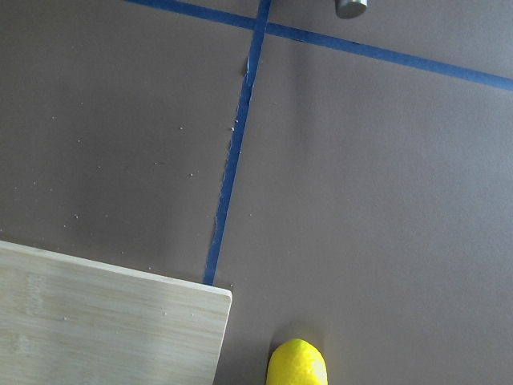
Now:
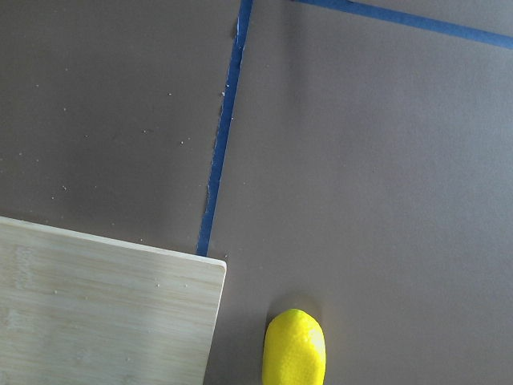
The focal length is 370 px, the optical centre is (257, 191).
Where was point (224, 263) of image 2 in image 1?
[229, 293]
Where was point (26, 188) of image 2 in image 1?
[39, 216]
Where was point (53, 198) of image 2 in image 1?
[65, 226]
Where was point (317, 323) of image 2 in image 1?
[320, 354]
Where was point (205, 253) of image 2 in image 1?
[211, 282]
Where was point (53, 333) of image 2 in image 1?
[61, 359]
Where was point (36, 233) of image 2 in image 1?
[48, 261]
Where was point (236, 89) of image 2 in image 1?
[244, 124]
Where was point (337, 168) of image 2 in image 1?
[340, 202]
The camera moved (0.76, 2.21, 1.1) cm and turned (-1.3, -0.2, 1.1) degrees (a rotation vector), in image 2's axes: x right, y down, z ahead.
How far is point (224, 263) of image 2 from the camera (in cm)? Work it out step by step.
In image 1: (229, 293)
Lens distortion: small
Corrected for the turn = (229, 293) rotated by (1.3, 0.2, -1.1) degrees = (232, 284)
Disparity in y = 284 − 263 = 21 px
Pixels from centre = 284 − 191 = 93 px
Depth = (focal length × move down − pixels from centre × move ahead) ÷ disparity = (370 × 2.21 − 93 × 1.1) ÷ 21 = (817.7 − 102.3) ÷ 21 = 715.4 ÷ 21 = 34.1 cm
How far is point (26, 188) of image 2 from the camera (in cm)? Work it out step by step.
In image 1: (39, 216)
Lens distortion: small
Corrected for the turn = (39, 216) rotated by (1.3, 0.2, -1.1) degrees = (41, 212)
Disparity in y = 212 − 188 = 24 px
Pixels from centre = 212 − 191 = 21 px
Depth = (focal length × move down − pixels from centre × move ahead) ÷ disparity = (370 × 2.21 − 21 × 1.1) ÷ 24 = (817.7 − 23.1) ÷ 24 = 794.6 ÷ 24 = 33.1 cm
